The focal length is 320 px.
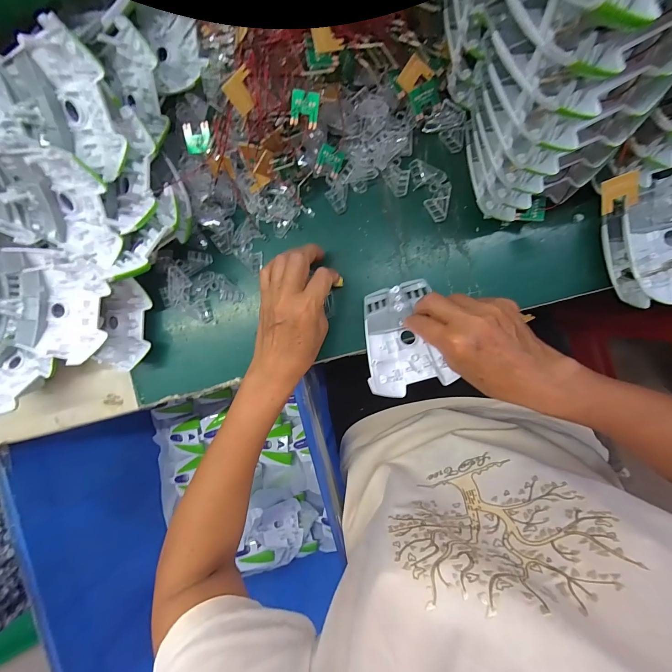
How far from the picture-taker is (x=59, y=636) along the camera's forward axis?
1.600 feet

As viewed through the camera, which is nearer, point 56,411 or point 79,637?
point 56,411

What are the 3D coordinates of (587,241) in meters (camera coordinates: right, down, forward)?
(0.258, -0.097, 0.326)

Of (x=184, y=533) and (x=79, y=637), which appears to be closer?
(x=184, y=533)

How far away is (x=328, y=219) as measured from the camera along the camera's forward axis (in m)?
0.35

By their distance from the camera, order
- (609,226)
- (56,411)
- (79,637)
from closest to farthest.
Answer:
(609,226) < (56,411) < (79,637)

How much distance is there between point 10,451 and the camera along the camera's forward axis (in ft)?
1.55

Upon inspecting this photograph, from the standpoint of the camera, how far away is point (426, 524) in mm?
272

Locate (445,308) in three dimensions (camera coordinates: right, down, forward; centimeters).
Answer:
(9.4, -2.4, 27.1)

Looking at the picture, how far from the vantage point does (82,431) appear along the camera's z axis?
1.941 feet

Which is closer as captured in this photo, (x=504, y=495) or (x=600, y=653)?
(x=600, y=653)

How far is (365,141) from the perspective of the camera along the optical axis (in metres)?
0.32

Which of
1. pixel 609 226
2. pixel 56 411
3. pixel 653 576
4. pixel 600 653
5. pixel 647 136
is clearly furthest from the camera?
pixel 56 411

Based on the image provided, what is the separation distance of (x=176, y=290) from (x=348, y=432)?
0.32 meters

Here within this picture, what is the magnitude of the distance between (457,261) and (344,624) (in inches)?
13.34

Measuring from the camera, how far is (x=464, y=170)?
0.33 meters

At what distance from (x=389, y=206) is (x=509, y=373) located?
209mm

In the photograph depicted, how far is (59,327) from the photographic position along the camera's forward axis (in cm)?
33.1

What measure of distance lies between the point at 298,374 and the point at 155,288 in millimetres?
197

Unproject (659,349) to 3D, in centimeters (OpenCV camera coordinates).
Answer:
(80.9, 3.5, 79.4)

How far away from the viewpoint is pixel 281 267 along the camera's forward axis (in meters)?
0.30

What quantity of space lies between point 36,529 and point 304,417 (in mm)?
464

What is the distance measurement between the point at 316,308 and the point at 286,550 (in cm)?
69.0
